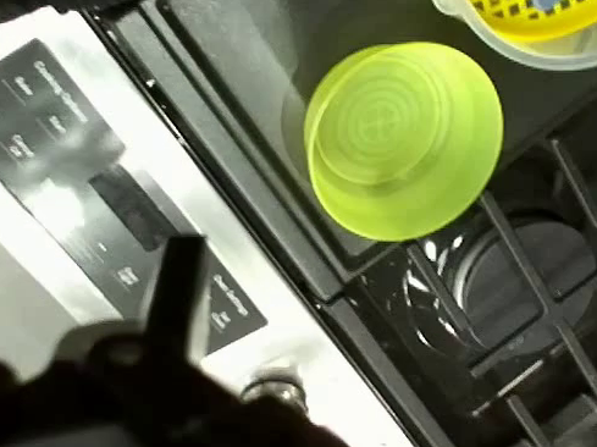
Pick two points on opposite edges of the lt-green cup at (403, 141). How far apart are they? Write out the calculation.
Real size ≈ 12.1 cm
Edge pixels: (403, 43), (403, 241)
Apparent size = 241 - 43 = 198 px
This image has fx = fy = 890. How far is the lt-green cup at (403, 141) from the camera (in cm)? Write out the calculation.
Depth = focal length · real size / apparent size = 890 · 12.1 / 198 = 54.4 cm
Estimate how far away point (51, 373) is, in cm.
11.8
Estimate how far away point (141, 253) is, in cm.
57.0
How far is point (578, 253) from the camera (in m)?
0.674
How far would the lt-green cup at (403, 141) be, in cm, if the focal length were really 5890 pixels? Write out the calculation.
Depth = focal length · real size / apparent size = 5890 · 12.1 / 198 = 359.9 cm
